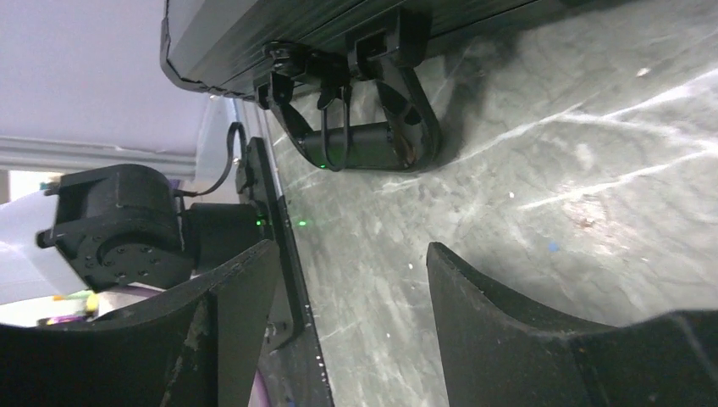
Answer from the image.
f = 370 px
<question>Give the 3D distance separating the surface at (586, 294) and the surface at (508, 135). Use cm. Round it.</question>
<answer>7 cm.</answer>
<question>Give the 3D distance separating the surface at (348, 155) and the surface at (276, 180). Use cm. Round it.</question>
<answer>16 cm.</answer>
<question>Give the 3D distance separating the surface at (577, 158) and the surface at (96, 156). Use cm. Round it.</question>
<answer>66 cm.</answer>
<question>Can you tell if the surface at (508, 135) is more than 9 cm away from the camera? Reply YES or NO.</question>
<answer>YES.</answer>
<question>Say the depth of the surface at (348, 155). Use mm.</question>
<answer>203 mm.</answer>
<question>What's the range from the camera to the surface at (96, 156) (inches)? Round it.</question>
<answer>22 in.</answer>
